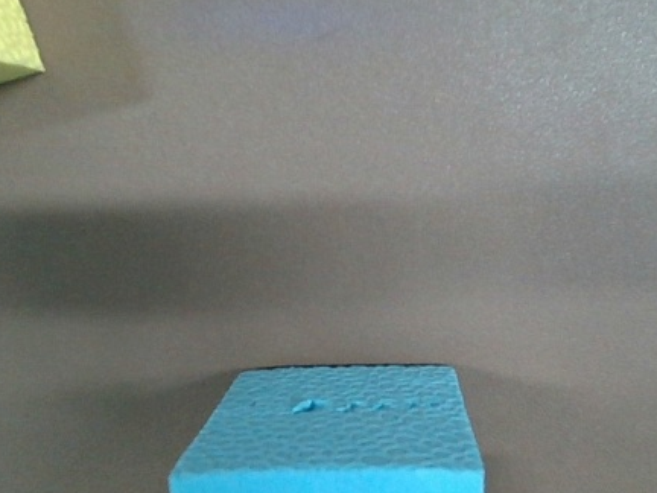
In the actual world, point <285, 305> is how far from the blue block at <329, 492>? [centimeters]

roughly 6.8 centimeters

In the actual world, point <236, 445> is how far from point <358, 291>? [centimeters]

roughly 6.0 centimeters

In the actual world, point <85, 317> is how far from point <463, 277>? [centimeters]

roughly 10.9 centimeters

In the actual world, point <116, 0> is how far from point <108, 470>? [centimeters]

roughly 13.4 centimeters

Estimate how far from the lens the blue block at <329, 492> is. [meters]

Maybe 0.107 meters.

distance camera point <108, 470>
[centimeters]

Maybe 18.2 centimeters.

